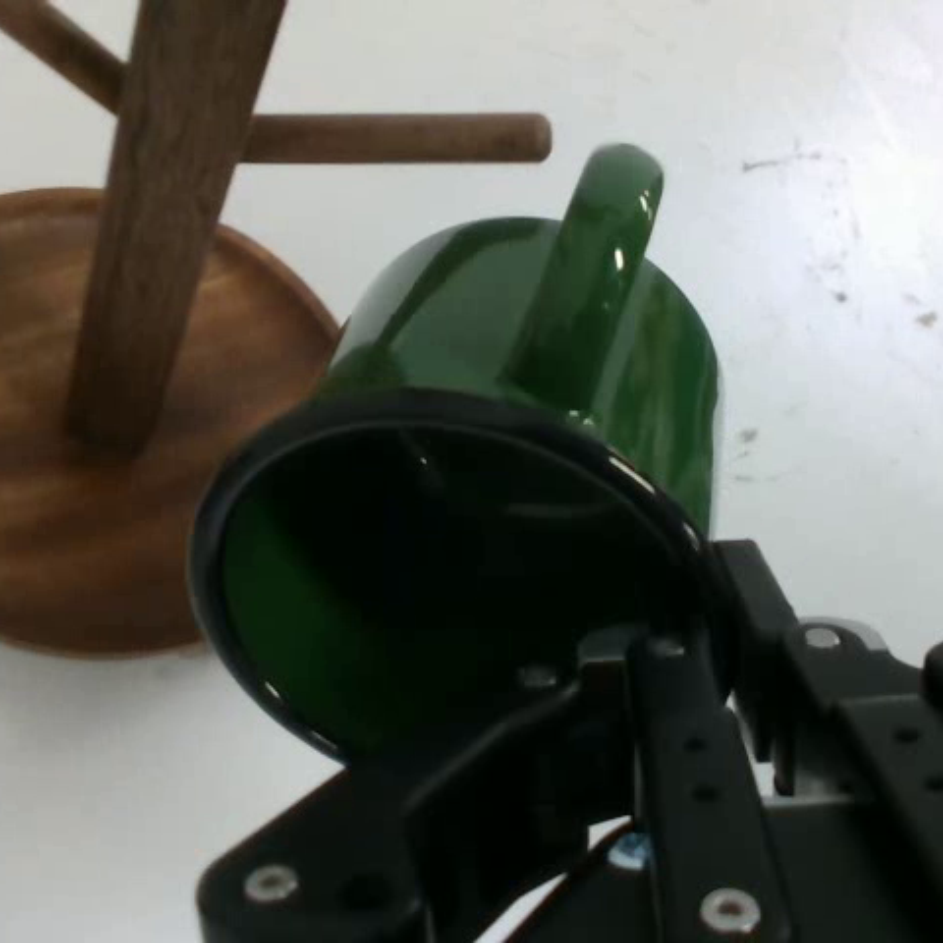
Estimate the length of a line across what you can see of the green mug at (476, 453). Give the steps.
Real span ≈ 10.0 cm
Edge pixels: (192, 564), (716, 361)
Span in pixels = sqrt((716 - 192)^2 + (564 - 361)^2) = 562 px
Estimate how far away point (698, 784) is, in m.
0.112
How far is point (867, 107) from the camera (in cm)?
57.8
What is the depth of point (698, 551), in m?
0.171
